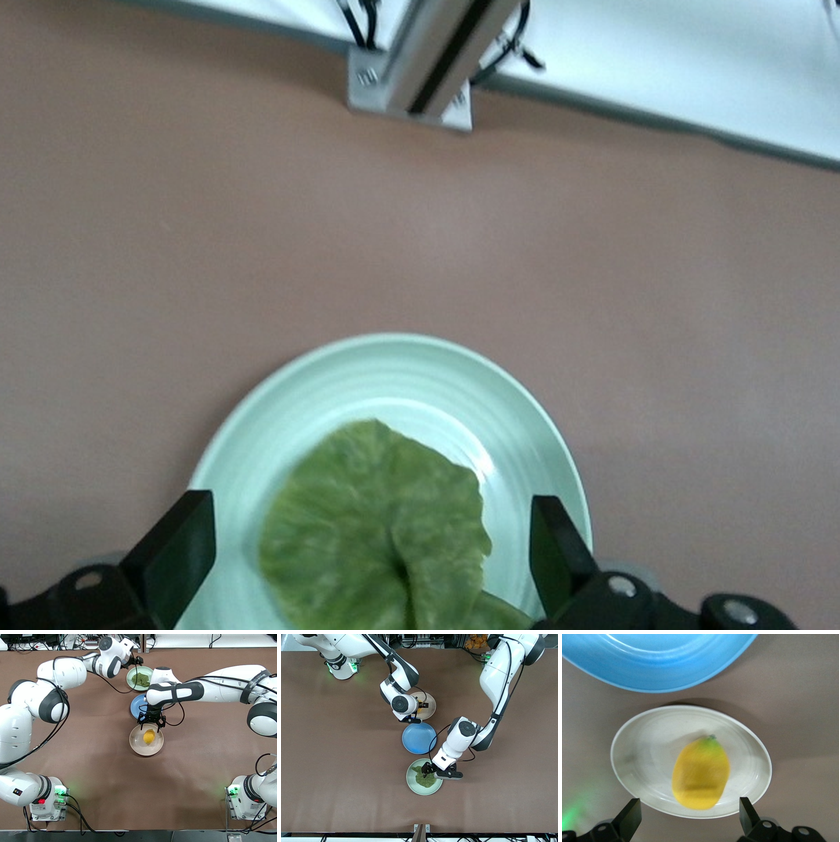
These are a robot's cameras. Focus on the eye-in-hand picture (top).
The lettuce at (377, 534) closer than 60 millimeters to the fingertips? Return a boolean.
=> false
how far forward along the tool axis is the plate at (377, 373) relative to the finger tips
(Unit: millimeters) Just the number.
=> 109
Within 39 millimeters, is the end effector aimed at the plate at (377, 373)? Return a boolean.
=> true
